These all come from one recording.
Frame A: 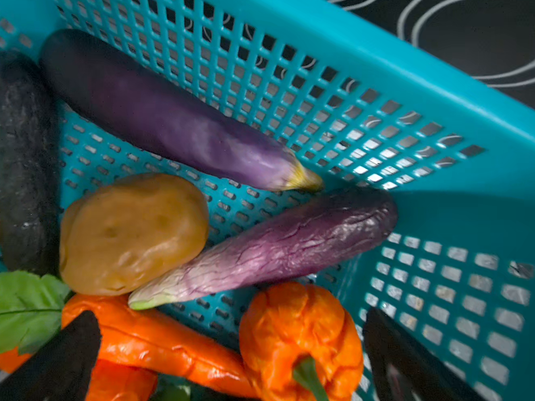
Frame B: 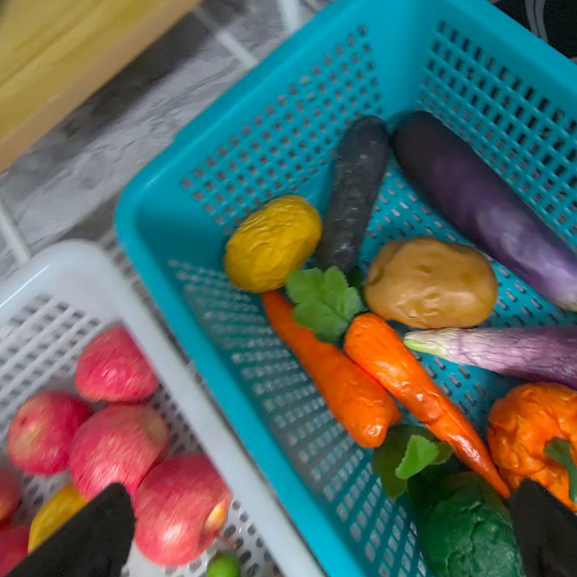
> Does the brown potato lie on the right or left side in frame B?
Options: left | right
right
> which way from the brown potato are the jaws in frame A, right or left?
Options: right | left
right
